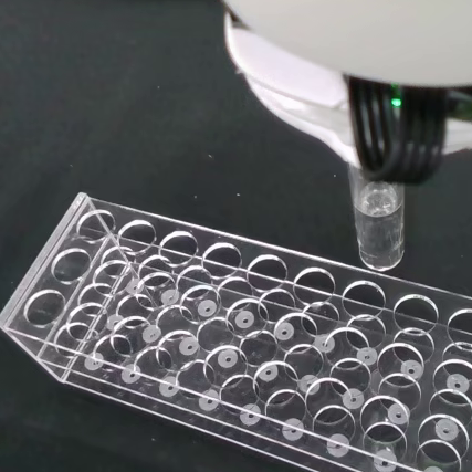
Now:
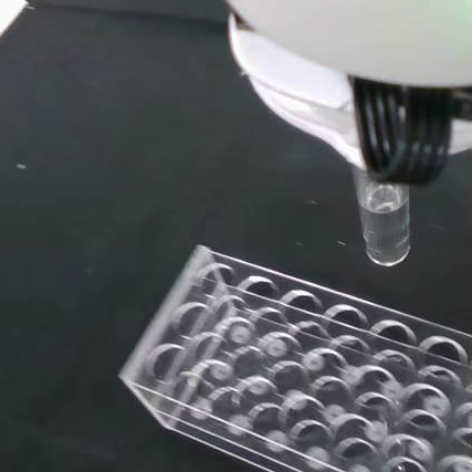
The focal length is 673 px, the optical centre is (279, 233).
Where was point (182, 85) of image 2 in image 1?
[84, 46]
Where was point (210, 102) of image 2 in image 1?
[111, 61]
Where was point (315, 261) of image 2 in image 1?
[213, 211]
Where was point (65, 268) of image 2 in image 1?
out of view
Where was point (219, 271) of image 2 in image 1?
[105, 219]
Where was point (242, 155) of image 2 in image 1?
[143, 112]
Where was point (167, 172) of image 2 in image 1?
[66, 132]
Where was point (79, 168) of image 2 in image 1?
out of view
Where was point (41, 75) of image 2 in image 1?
out of view
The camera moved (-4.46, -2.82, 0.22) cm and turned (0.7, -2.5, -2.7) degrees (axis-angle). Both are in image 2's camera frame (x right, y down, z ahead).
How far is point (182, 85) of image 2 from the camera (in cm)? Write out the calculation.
In image 1: (84, 46)
Lens distortion: small
Corrected for the turn = (84, 46) rotated by (-0.7, 2.5, 2.7) degrees = (125, 49)
Shift in x = 125 - 182 = -57 px
Pixels from centre = 125 - 279 = -154 px
Depth = (focal length · move right - pixels from centre · move ahead) / shift = (673 · (-4.46) - (-154) · 0.22) / (-57) = (-3001.58 - (-33.88)) / (-57) = -2967.7 / (-57) = 52.1 cm
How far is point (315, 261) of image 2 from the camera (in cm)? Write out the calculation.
In image 1: (213, 211)
Lens distortion: small
Corrected for the turn = (213, 211) rotated by (-0.7, 2.5, 2.7) degrees = (243, 217)
Shift in x = 243 - 315 = -72 px
Pixels from centre = 243 - 279 = -36 px
Depth = (focal length · move right - pixels from centre · move ahead) / shift = (673 · (-4.46) - (-36) · 0.22) / (-72) = (-3001.58 - (-7.92)) / (-72) = -2993.66 / (-72) = 41.6 cm
